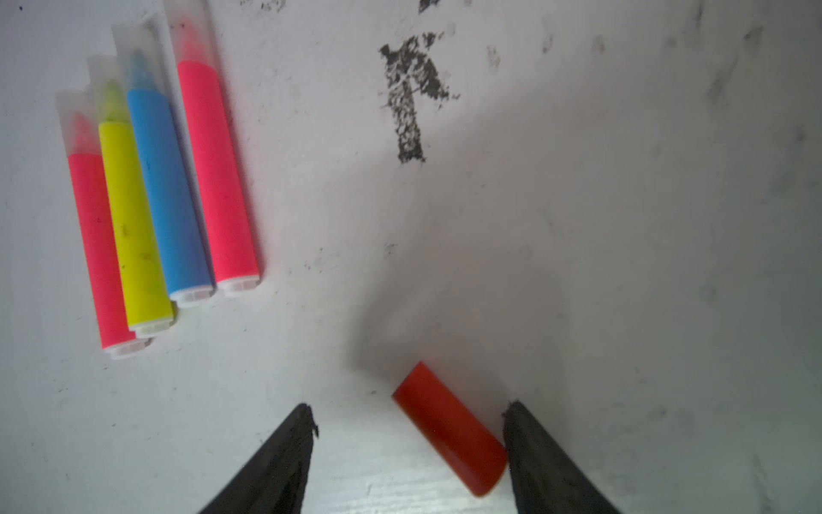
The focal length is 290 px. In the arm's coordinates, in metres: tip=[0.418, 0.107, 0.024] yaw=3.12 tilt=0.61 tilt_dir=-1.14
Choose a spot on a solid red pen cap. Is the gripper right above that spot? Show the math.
Solid red pen cap: pixel (448, 429)
Where the gripper would land: (413, 406)
Offset right in the picture ≈ 0.012 m
Offset up in the picture ≈ -0.006 m
Picture right, in the arm's axes = (cos(yaw), sin(yaw)) = (cos(3.12), sin(3.12)) = (-1.000, 0.022)
Picture up, in the arm's axes = (-sin(yaw), cos(yaw)) = (-0.022, -1.000)
Move = offset right × picture right + offset up × picture up = 0.012 × (-1.000, 0.022) + (-0.006) × (-0.022, -1.000) = (-0.012, 0.006) m
Goal = tip + move = (0.418, 0.107) + (-0.012, 0.006) = (0.406, 0.113) m
Length of the move = √((-0.012)² + 0.006²) = 0.013 m
Lined up (within 0.02 m)? 0.013 < 0.02, so yes
